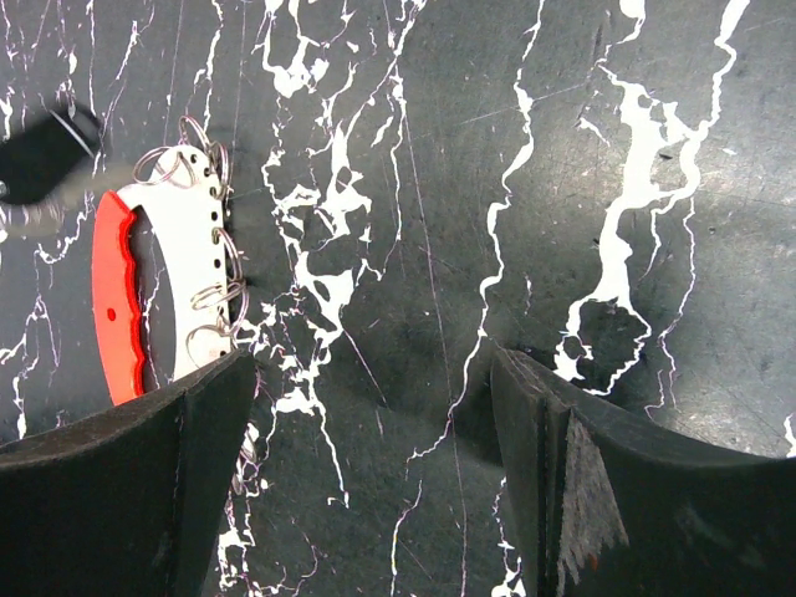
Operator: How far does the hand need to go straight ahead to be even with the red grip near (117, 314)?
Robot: 6.6 centimeters.
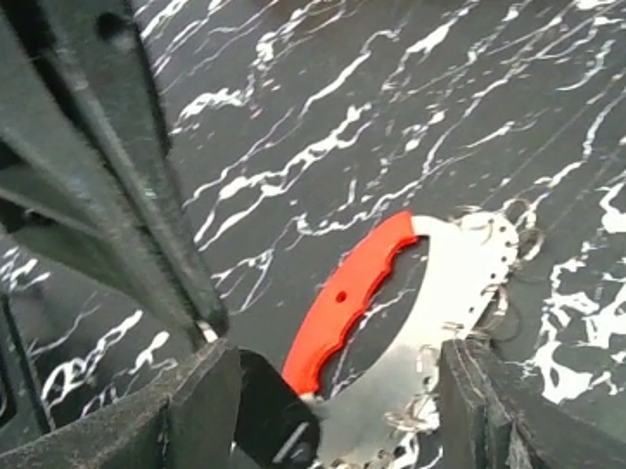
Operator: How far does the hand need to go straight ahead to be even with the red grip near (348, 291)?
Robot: 14.1 centimeters.
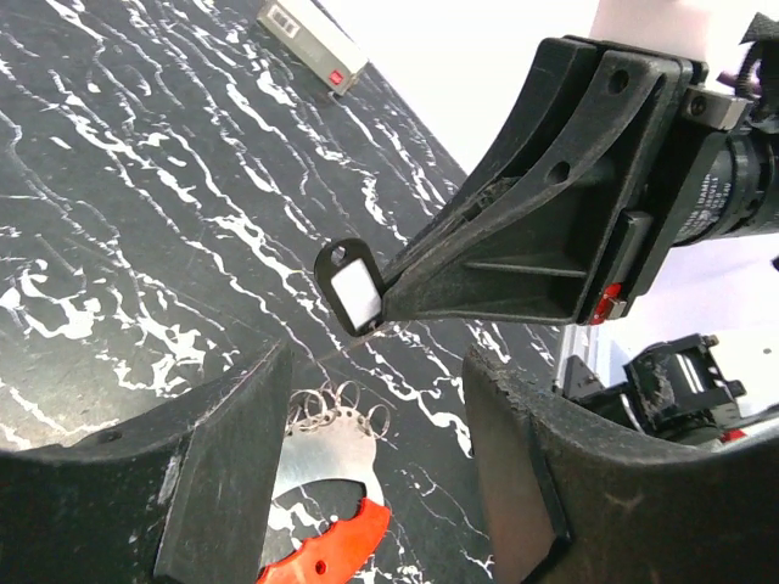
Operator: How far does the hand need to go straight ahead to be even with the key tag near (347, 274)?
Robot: 3.1 centimeters.
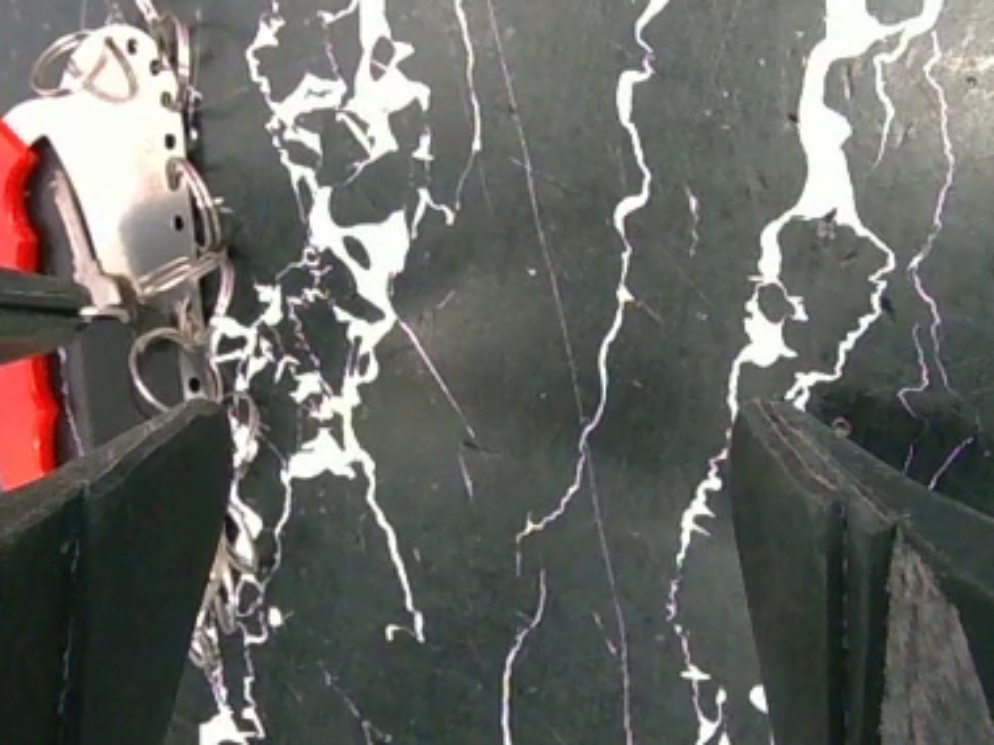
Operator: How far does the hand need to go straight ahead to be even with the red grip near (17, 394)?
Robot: 8.0 centimeters.
